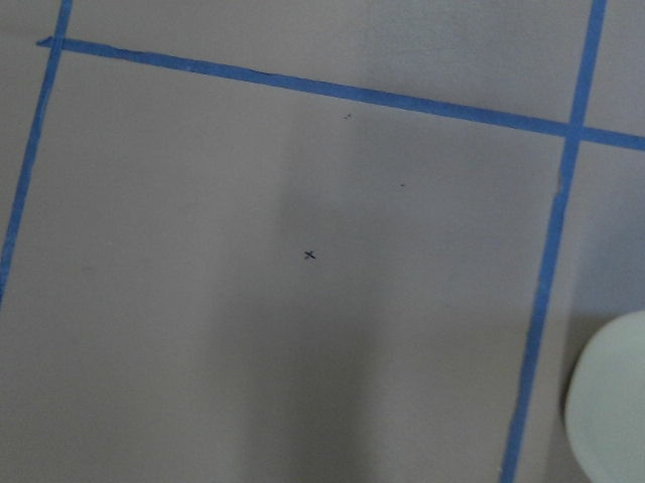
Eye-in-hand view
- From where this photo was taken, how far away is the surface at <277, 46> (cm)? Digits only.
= 35.6
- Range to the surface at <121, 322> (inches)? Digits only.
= 14.1
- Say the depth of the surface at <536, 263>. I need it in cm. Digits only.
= 33.0
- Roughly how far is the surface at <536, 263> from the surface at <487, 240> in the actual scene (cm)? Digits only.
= 3.7
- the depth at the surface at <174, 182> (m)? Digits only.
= 0.359
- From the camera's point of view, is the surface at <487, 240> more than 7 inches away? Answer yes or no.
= Yes.
